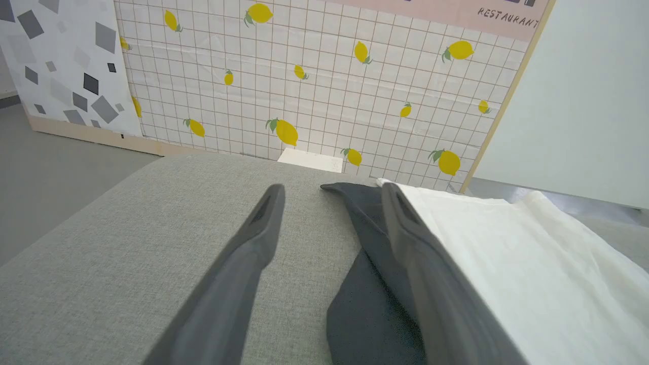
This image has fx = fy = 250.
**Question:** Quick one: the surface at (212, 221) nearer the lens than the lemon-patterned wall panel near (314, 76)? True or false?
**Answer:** true

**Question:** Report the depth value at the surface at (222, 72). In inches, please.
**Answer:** 33.2in

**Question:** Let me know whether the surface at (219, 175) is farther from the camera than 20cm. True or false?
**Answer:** true

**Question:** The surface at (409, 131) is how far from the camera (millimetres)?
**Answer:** 868mm

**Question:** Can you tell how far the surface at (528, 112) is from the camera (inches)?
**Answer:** 37.8in

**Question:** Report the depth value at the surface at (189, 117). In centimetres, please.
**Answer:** 94.2cm

